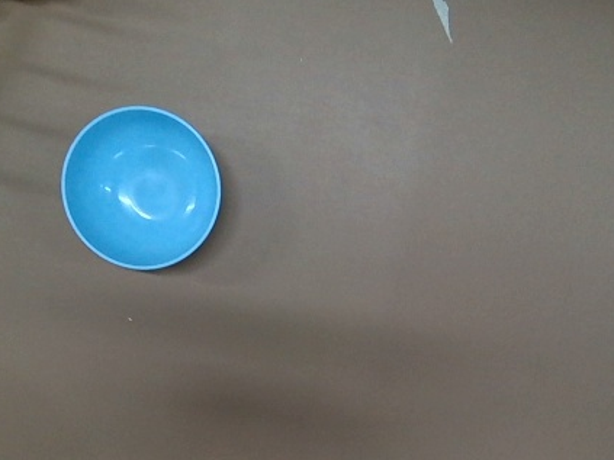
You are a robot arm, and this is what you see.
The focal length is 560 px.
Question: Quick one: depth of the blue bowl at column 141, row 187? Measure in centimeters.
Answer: 50.8

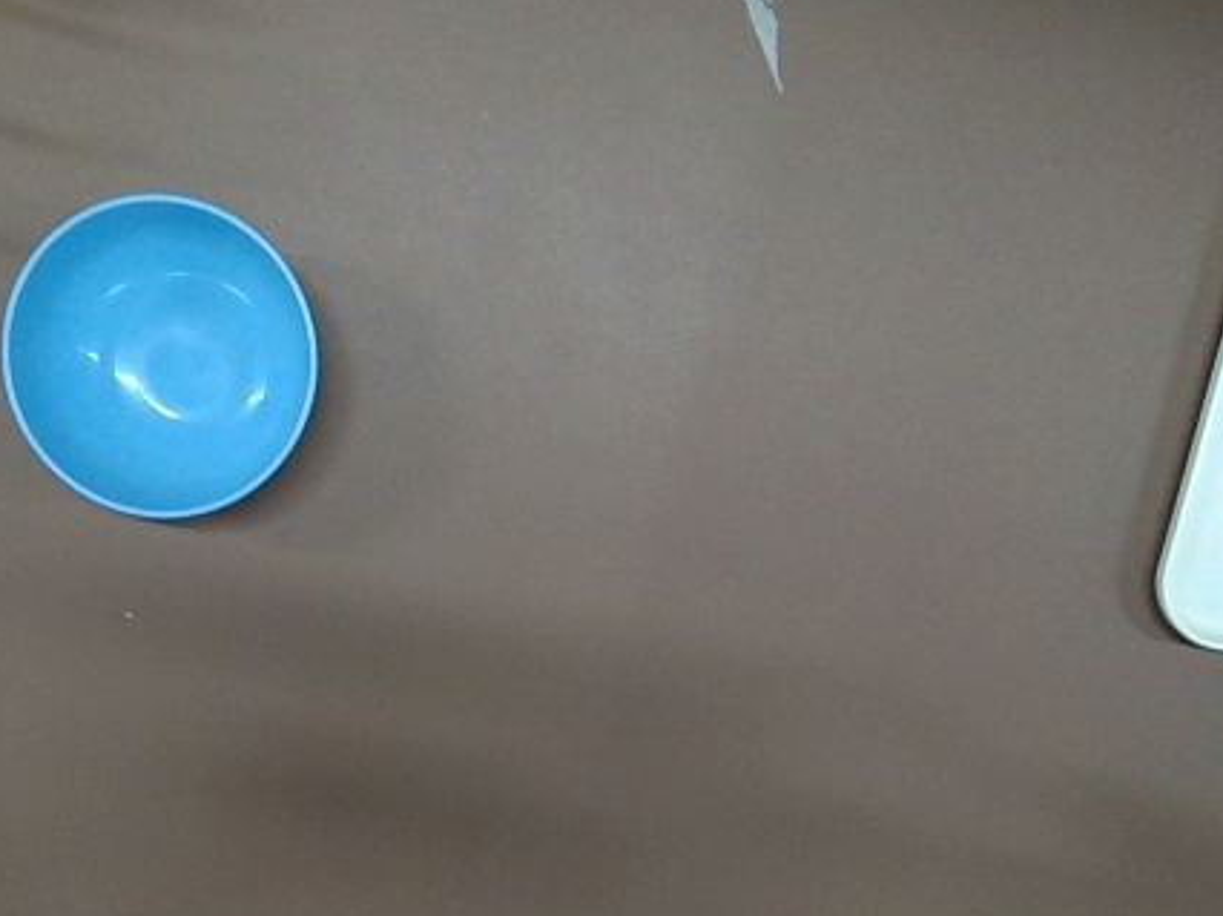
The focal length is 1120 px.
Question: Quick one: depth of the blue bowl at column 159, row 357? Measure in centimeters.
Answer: 50.7

